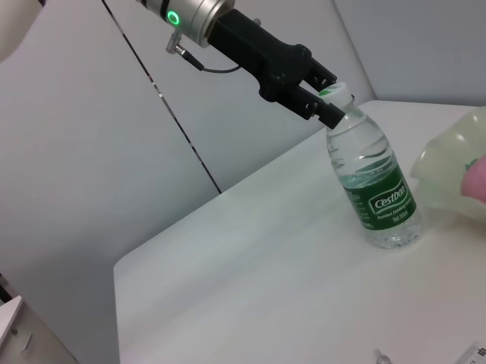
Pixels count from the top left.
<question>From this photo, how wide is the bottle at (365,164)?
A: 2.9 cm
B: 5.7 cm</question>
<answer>B: 5.7 cm</answer>
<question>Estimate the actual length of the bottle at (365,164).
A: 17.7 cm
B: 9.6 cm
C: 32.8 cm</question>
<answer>A: 17.7 cm</answer>
